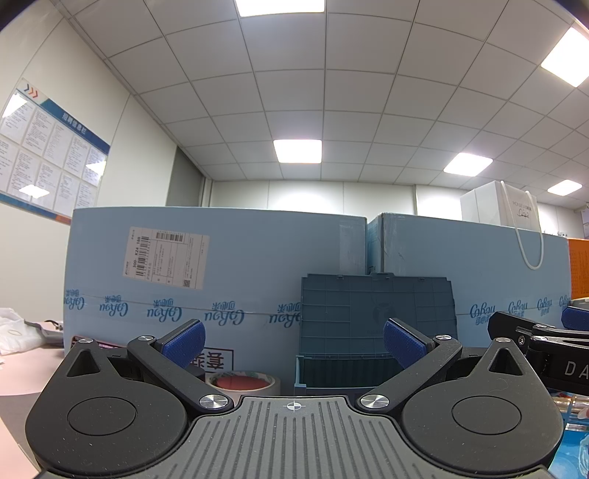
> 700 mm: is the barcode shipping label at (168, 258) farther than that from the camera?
no
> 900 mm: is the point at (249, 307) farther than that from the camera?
no
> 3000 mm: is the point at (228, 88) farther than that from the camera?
no
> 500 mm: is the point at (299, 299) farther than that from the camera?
no
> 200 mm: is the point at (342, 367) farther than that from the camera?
yes
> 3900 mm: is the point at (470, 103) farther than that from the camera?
no
